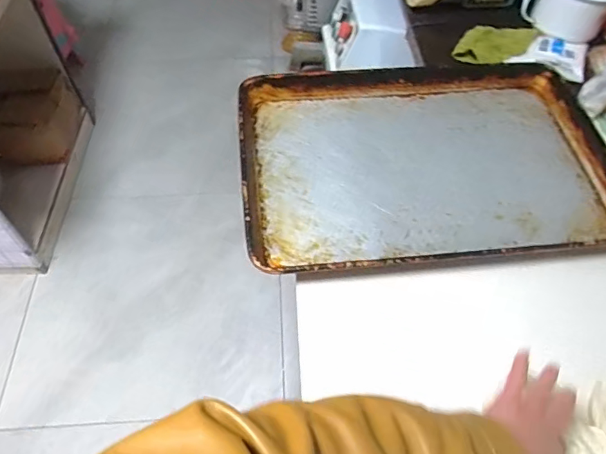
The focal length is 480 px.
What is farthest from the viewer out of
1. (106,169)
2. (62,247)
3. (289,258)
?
(106,169)

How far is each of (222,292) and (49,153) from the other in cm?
80.4

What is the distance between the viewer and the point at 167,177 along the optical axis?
1.864 m

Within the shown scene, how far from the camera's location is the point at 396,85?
914mm

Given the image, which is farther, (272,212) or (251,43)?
(251,43)

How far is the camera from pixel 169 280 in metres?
1.651

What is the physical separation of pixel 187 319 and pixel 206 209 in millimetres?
426

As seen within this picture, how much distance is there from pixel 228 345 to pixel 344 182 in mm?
875

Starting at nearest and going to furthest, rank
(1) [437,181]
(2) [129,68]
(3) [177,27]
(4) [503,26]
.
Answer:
(1) [437,181] → (4) [503,26] → (2) [129,68] → (3) [177,27]

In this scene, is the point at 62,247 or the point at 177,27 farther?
the point at 177,27

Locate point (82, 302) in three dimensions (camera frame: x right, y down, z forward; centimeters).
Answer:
(-72.2, 24.8, 159.7)

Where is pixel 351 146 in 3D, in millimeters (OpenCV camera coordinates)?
(85, -142, 850)

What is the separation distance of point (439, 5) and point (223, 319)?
108.5 centimetres

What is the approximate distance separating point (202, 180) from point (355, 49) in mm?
909

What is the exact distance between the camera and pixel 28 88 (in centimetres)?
166.3

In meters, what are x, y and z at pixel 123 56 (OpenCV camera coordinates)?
(-0.870, -0.828, 2.357)

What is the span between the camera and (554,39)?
998mm

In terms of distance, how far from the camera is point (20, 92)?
5.418 ft

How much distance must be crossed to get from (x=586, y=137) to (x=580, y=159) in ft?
0.161

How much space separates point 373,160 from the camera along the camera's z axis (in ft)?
2.722

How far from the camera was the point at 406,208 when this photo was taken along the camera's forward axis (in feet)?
2.531

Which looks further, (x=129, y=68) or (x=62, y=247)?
(x=129, y=68)

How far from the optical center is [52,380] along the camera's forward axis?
1459 millimetres
